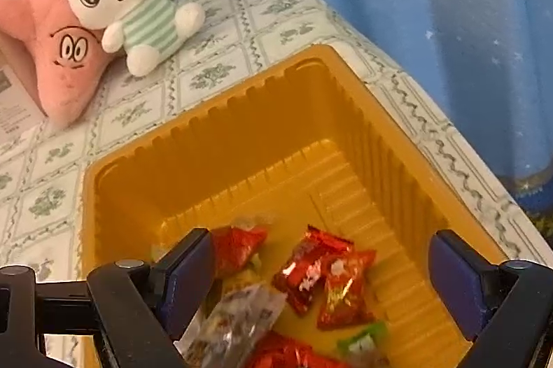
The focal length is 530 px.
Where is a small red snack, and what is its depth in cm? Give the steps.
Position in the image: (236, 244)
Opposite edges: (237, 226), (241, 268)
Size in pixels = sqrt((241 - 237)^2 + (268 - 226)^2) = 42 px
Actual size: about 2.8 cm
Distance from the camera = focal length * actual size / size in pixels = 530 * 2.8 / 42 = 35.3 cm
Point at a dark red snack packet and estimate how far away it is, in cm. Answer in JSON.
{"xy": [344, 273], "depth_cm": 29.3}
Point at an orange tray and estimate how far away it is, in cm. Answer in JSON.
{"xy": [297, 147], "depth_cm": 41.6}
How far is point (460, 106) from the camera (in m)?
1.058
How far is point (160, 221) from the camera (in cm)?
40.5
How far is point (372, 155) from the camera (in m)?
0.331
